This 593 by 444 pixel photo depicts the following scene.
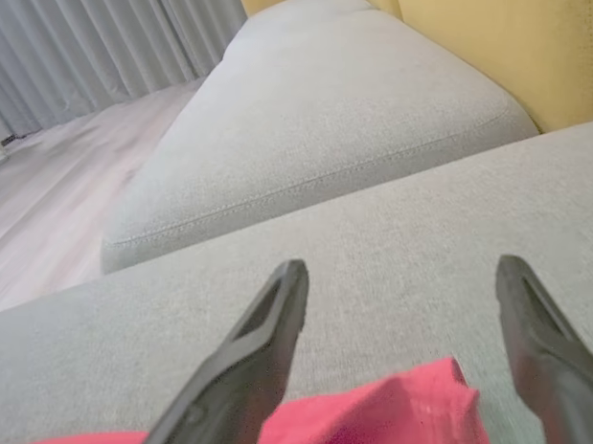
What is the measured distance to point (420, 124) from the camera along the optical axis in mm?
527

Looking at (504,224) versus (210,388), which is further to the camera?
(504,224)

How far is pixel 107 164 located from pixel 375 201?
2.187 meters

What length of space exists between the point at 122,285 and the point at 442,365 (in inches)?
10.94

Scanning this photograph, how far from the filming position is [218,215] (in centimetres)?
55.4

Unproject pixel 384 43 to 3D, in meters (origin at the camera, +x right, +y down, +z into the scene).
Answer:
(0.164, -0.333, 0.872)

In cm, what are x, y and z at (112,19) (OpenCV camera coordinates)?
(-120.5, -135.8, 349.2)

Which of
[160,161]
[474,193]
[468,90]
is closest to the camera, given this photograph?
[474,193]

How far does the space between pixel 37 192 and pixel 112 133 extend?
2.271 ft

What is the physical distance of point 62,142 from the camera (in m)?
3.180

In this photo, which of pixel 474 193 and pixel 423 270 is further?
pixel 474 193

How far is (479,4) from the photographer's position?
0.639 meters

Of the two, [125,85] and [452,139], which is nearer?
[452,139]

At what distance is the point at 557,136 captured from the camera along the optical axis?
1.177 feet

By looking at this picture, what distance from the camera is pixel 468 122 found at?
51.2 centimetres

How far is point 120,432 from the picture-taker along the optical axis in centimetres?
23.1

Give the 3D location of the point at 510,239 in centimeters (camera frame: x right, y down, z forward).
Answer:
(11.8, 1.0, 24.6)

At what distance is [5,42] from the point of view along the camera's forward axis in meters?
3.591

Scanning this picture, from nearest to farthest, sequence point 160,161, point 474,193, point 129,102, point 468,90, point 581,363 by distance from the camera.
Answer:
point 581,363
point 474,193
point 468,90
point 160,161
point 129,102

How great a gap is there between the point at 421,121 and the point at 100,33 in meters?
3.525

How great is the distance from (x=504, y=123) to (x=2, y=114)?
4.082m

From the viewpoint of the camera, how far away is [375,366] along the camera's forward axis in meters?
0.205

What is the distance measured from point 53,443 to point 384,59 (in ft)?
2.253
